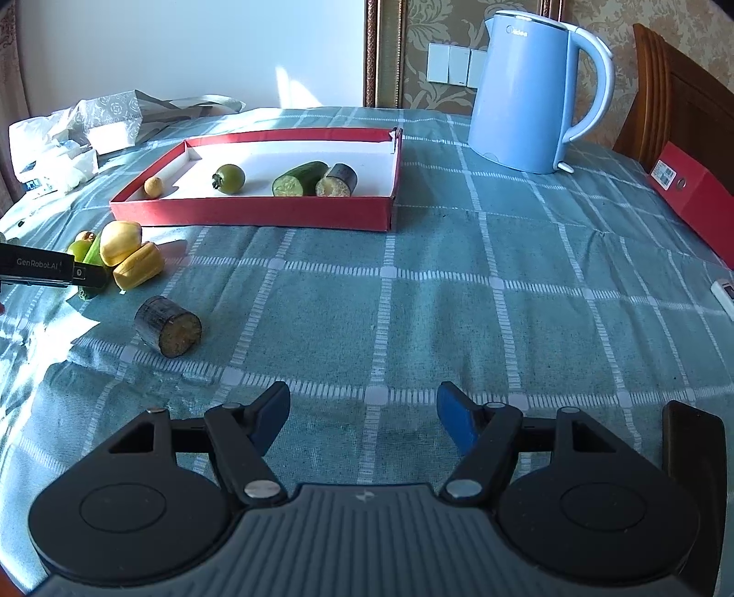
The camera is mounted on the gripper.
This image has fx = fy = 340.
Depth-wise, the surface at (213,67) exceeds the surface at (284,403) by 21 inches.
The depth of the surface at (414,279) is 10 inches.
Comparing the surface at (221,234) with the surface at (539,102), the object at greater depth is the surface at (539,102).
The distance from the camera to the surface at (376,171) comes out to 15 inches.
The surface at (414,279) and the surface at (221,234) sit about 7 inches from each other.
